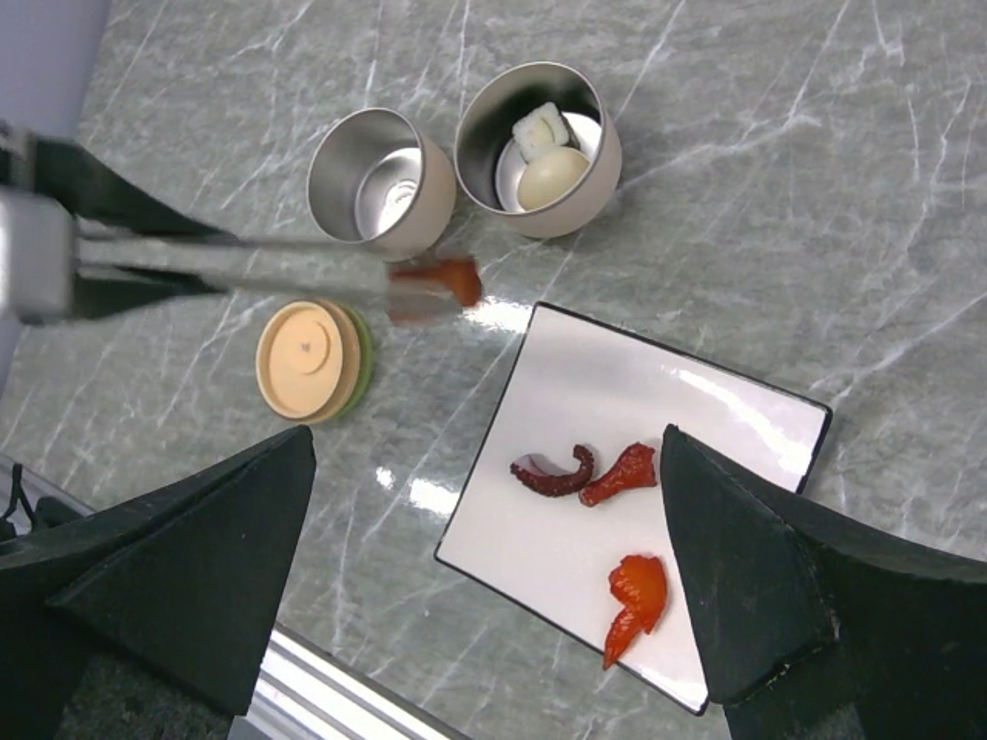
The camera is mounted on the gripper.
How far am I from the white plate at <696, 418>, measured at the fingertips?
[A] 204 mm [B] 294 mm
B
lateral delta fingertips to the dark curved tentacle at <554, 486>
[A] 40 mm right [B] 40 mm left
A
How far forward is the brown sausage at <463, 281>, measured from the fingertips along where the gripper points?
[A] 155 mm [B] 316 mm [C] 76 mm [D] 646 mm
A
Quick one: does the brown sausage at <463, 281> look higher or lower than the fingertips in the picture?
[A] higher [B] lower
A
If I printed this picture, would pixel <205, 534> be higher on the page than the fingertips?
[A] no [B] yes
A
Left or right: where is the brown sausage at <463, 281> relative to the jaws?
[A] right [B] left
B
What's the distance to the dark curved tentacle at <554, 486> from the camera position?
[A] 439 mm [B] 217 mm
A
